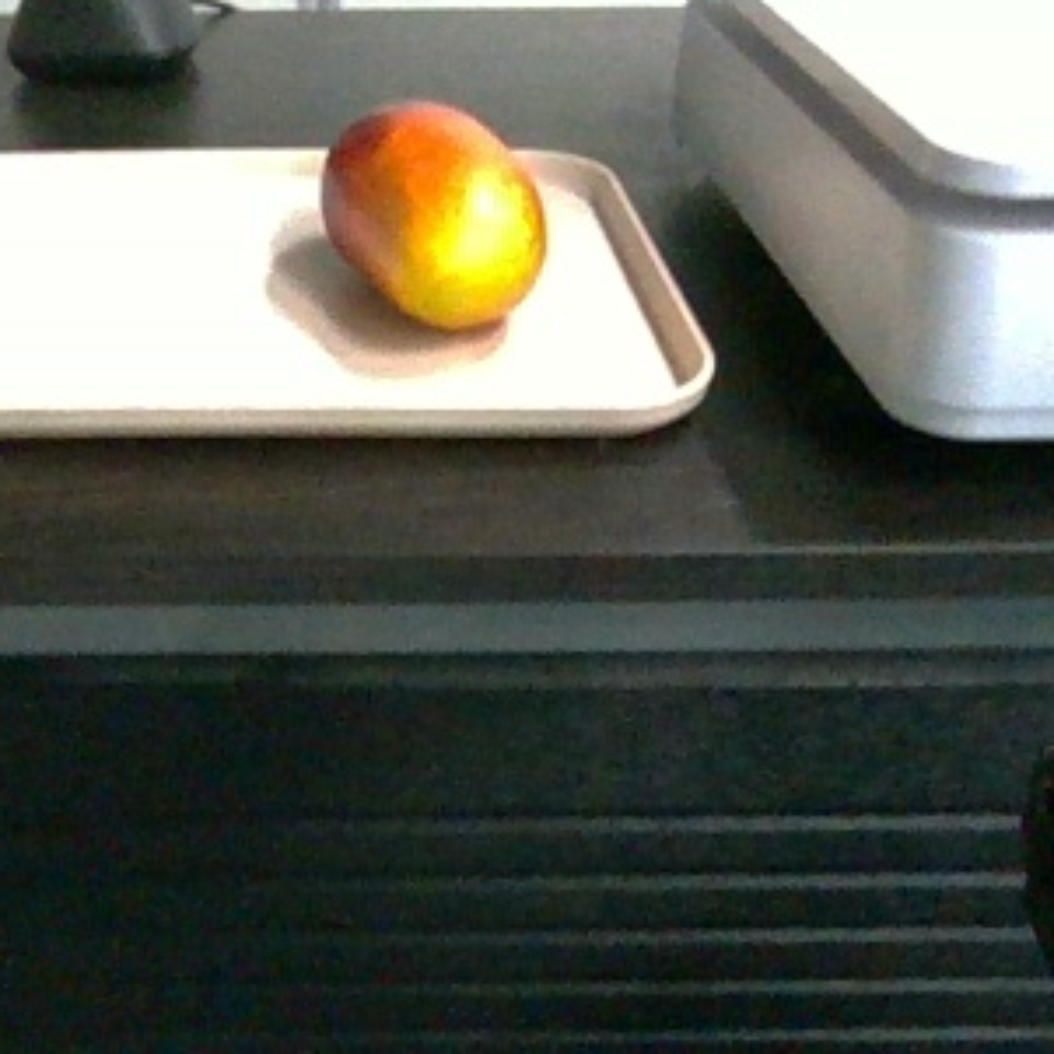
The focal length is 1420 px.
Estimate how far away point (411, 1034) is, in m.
0.402
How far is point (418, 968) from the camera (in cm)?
39.2
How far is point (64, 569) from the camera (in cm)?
34.6
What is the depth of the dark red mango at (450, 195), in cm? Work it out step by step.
Actual span ≈ 6.2 cm
Edge pixels: (373, 288), (499, 137)
Span in the image = √((499 − 373)² + (288 − 137)²) = 197 px
Depth = focal length × actual span ÷ span in the image = 1420 × 6.2 ÷ 197 = 44.7 cm
